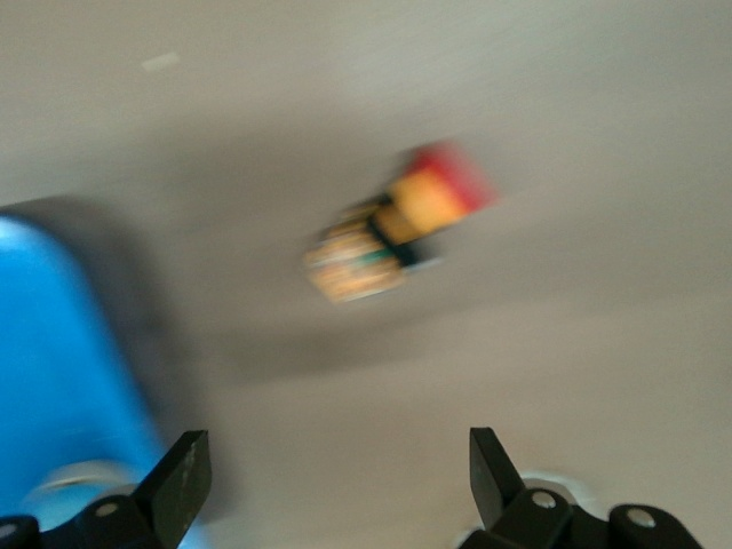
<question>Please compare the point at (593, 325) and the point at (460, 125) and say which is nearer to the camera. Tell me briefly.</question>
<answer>The point at (460, 125), it seems.</answer>
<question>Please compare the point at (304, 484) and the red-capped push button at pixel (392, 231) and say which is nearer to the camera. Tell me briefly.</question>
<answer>The red-capped push button at pixel (392, 231), it seems.</answer>
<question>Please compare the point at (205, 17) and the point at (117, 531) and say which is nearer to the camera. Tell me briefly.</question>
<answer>The point at (117, 531), it seems.</answer>
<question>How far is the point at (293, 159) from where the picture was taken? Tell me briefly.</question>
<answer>21.1 centimeters, roughly.</answer>
